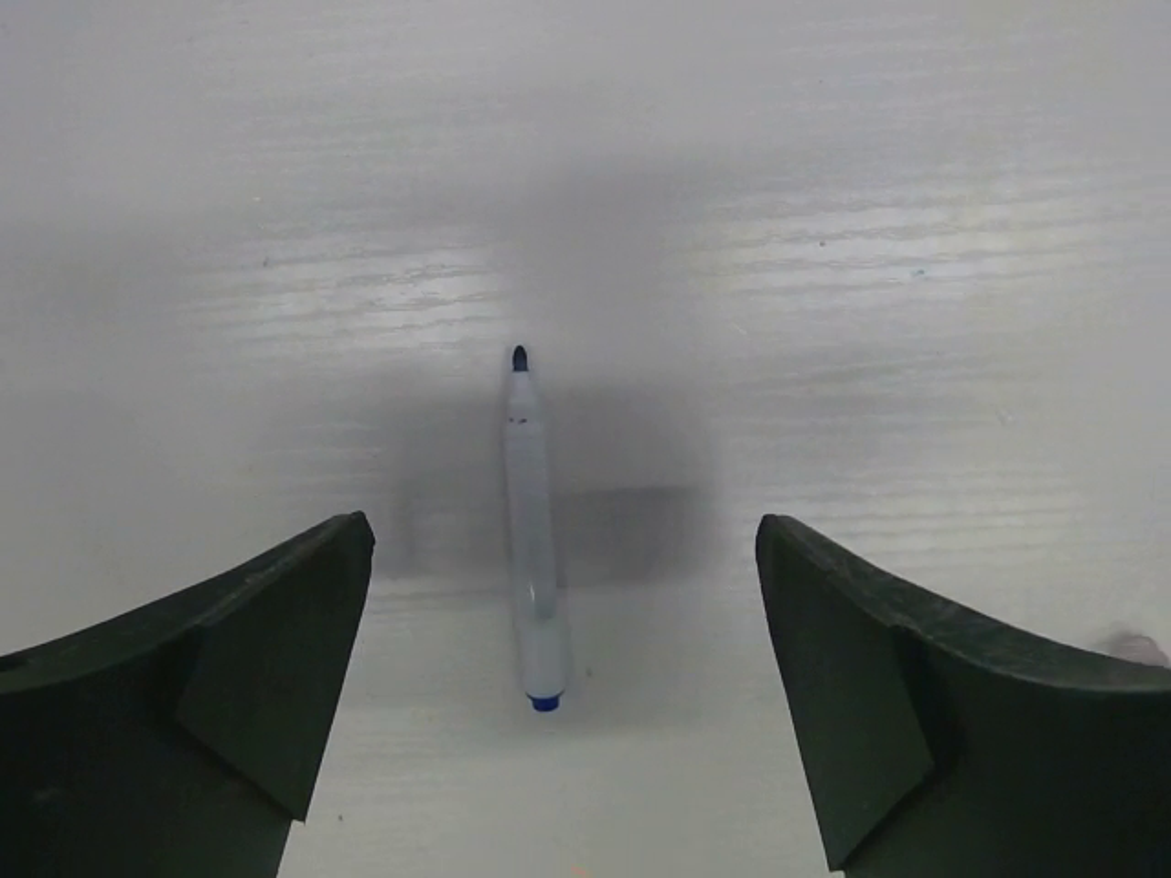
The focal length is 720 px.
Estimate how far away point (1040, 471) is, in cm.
17.1
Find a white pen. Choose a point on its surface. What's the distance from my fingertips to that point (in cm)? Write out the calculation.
Where the fingertips would meet: pixel (562, 527), depth ≈ 14.9 cm
White pen: pixel (542, 631), depth ≈ 17.5 cm
Forward = object depth - fingertip depth = 17.5 - 14.9 = 2.6 cm
Right of the fingertips ≈ -0.6 cm
Down from the fingertips ≈ 2.8 cm
Straight-line distance = sqrt(forward^2 + right^2 + down^2) = sqrt(2.6^2 + (-0.6)^2 + 2.8^2) = 3.9 cm
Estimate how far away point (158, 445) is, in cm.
16.1
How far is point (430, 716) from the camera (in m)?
0.180
